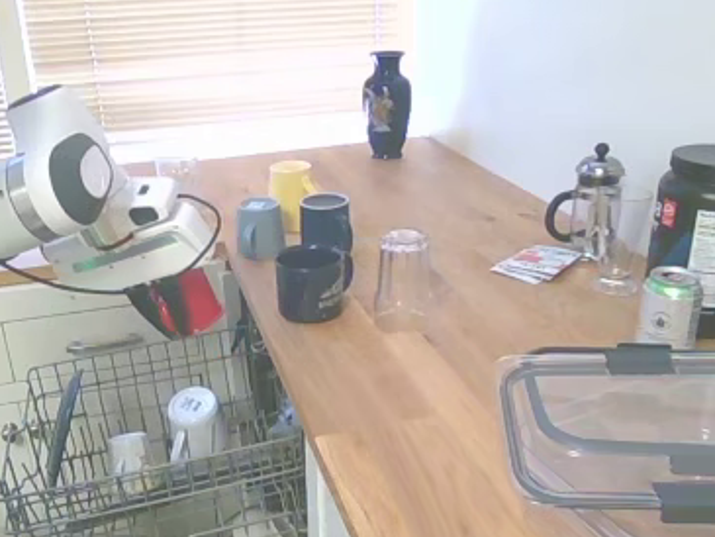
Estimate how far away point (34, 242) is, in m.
0.778
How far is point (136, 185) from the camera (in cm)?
88.9
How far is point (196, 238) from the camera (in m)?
0.884
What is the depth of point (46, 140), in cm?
76.4
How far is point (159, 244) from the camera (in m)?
0.899
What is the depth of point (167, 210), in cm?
85.8
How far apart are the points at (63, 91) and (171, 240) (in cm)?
20.3
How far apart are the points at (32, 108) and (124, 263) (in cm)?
21.7
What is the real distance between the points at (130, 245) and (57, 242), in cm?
9.5
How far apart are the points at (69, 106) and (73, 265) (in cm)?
20.9
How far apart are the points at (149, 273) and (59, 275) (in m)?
0.114
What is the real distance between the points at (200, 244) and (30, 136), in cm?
22.5
